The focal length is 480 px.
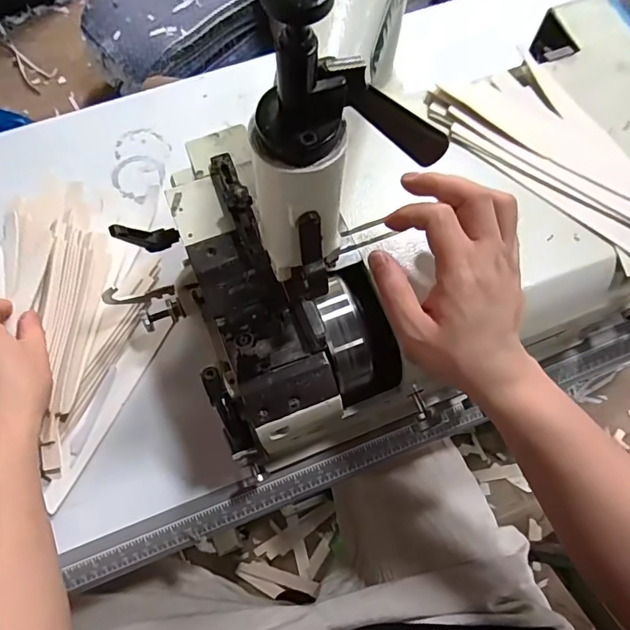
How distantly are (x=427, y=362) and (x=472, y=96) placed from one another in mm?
251

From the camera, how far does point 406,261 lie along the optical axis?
1.286 feet

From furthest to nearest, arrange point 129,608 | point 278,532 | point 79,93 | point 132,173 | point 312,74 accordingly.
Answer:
point 79,93
point 278,532
point 132,173
point 129,608
point 312,74

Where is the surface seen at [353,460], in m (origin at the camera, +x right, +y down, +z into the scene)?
(0.039, 0.151, 0.476)

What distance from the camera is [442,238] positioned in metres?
0.32

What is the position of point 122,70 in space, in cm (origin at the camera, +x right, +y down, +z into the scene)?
(-50.3, -62.4, 134.6)

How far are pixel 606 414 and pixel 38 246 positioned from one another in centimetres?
128.6

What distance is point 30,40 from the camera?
1.63 metres

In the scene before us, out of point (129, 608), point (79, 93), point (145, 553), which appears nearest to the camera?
point (145, 553)

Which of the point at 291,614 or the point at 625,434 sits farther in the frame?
the point at 625,434

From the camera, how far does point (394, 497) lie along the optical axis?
53.3cm

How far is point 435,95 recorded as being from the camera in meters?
0.44

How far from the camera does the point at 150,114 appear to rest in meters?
0.61

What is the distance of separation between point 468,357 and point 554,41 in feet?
1.15

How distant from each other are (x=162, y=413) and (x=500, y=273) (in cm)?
34.3

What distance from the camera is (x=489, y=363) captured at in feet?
1.08

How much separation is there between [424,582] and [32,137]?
0.67m

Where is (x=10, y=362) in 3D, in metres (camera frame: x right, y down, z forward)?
(-0.251, 0.043, 0.399)

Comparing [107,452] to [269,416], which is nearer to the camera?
[269,416]

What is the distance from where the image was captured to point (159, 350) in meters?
0.50

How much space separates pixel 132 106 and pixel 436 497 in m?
0.58

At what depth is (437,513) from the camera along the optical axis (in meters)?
0.51

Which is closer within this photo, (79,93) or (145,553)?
(145,553)
